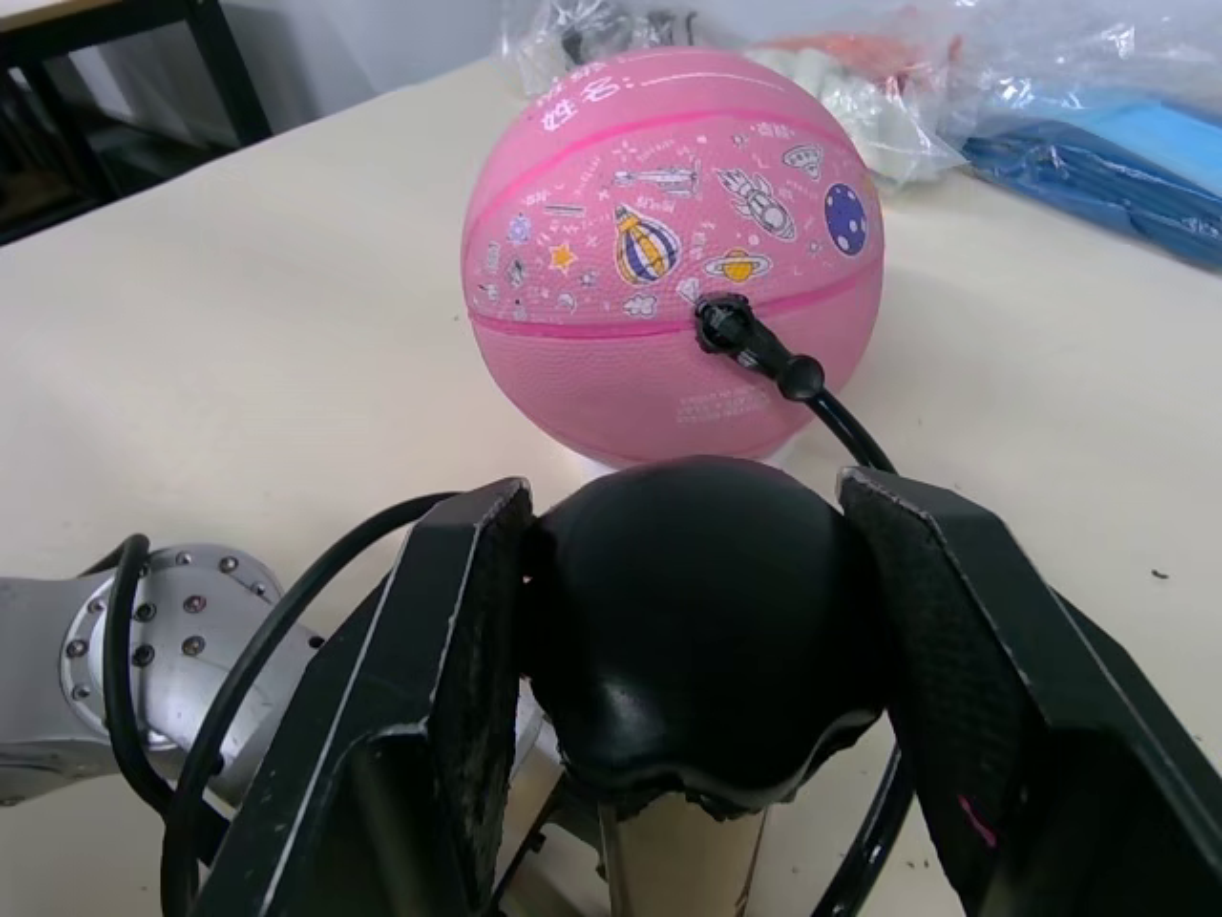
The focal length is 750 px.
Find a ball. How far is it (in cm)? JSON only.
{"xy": [673, 176], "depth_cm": 25.4}
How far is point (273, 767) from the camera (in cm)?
5.6
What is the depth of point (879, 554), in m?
0.085
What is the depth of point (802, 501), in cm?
9.1
